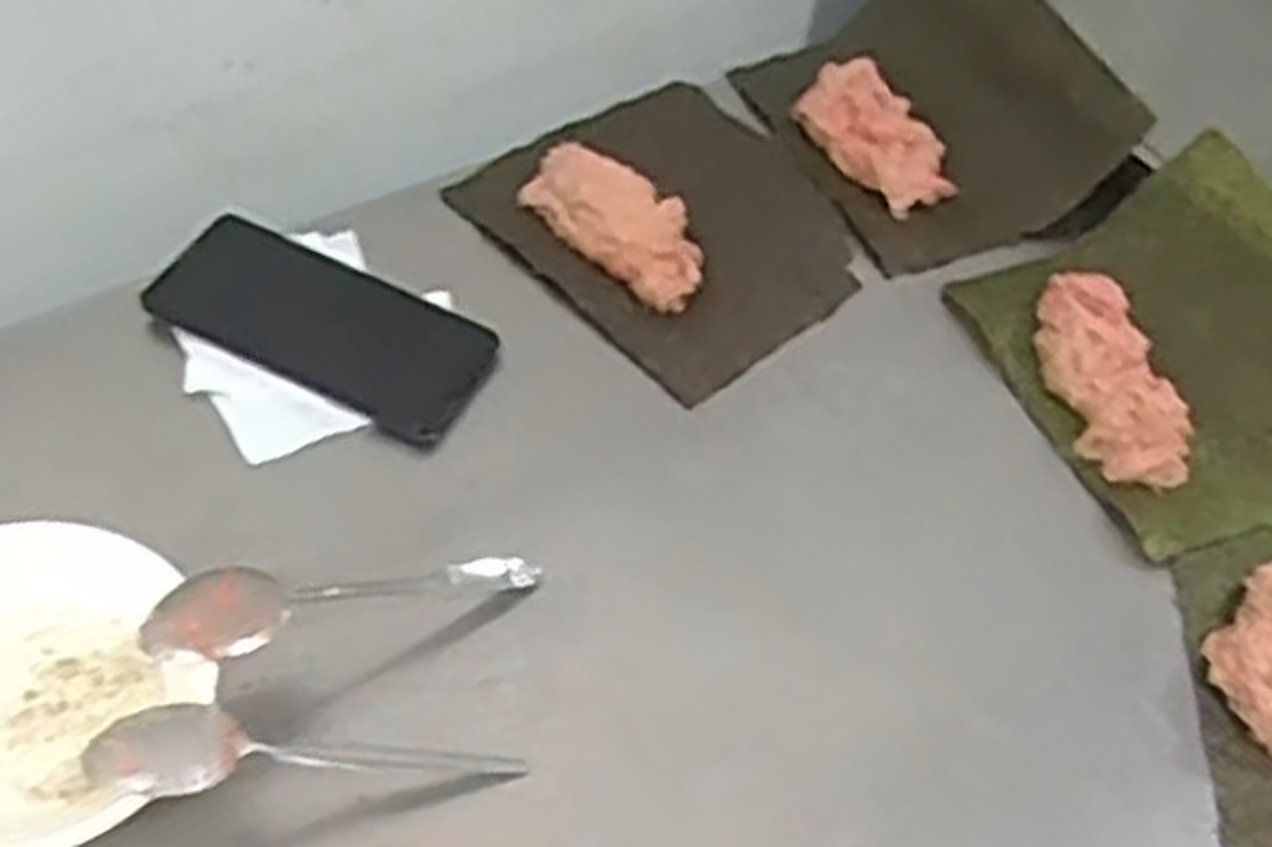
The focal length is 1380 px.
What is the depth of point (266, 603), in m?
0.577
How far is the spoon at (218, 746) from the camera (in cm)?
53.7
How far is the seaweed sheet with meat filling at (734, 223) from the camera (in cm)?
75.4
